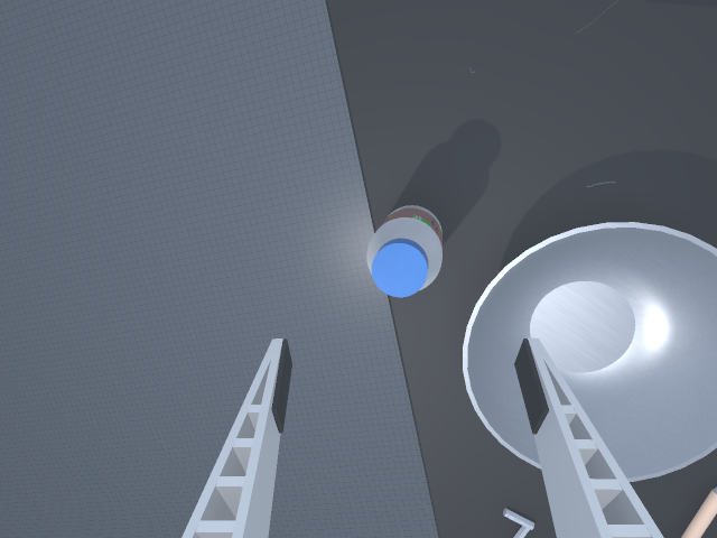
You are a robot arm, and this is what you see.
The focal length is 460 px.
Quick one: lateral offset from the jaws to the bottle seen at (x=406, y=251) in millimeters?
right by 10 mm
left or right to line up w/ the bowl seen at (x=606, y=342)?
right
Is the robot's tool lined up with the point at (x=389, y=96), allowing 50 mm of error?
yes
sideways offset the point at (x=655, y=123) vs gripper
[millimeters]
right by 172 mm
